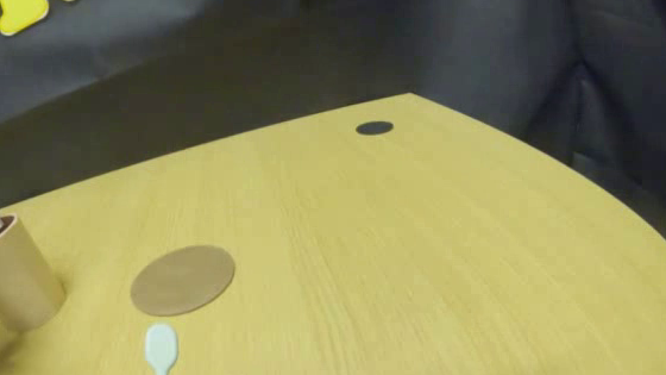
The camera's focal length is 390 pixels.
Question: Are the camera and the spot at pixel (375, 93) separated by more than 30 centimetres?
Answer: yes

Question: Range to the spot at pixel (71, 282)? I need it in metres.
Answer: 0.270 metres

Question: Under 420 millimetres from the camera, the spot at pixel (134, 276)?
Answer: yes

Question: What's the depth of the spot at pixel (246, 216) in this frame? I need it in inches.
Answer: 13.7 inches

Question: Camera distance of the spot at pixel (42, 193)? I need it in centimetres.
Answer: 55.0 centimetres

